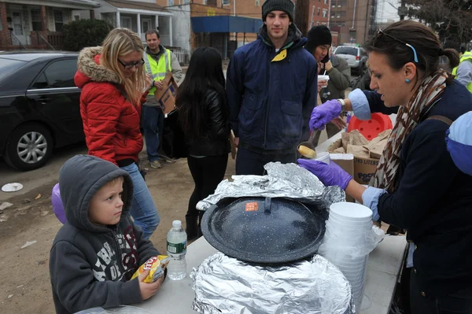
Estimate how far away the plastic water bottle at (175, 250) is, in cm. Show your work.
Opposite edges: (176, 219), (176, 280)
Physical size ≈ 28.4 cm
Size in pixels = 280 - 219 = 61 px
Focal length ≈ 350 px
Depth = focal length * physical size / size in pixels = 350 * 28.4 / 61 = 163.0 cm
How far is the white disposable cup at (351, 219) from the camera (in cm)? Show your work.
Opposite edges: (328, 217), (372, 220)
Physical size ≈ 16.9 cm
Size in pixels = sqrt((372 - 328)^2 + (220 - 217)^2) = 44 px
Depth = focal length * physical size / size in pixels = 350 * 16.9 / 44 = 134.4 cm
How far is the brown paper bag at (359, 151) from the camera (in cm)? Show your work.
Opposite edges: (346, 149), (369, 152)
Physical size ≈ 22.1 cm
Size in pixels = sqrt((369 - 346)^2 + (152 - 149)^2) = 23 px
Depth = focal length * physical size / size in pixels = 350 * 22.1 / 23 = 336.3 cm
